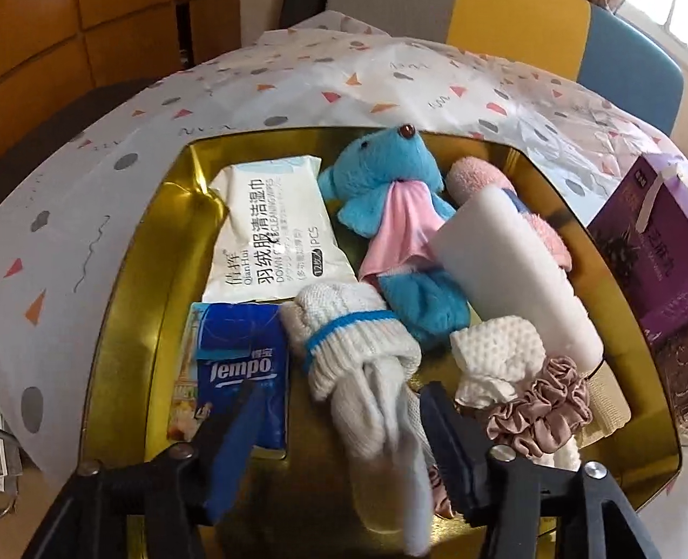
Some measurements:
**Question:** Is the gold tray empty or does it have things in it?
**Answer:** It has things in it.

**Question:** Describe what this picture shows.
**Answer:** A gripper reaches over a shiny gold tray of mixed items, including a blue plush toy, tissues, a packet of wipes, a knitted item and a white block, on a table with a patterned cover.

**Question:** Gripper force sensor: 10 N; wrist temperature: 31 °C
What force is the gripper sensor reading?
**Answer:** The gripper force sensor reads 10 N.

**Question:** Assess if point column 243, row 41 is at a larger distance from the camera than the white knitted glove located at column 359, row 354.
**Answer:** Yes.

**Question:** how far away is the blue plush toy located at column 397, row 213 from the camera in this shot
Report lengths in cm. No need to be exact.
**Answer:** 18 centimetres.

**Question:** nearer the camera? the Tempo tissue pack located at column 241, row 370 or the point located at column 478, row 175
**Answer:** The Tempo tissue pack.

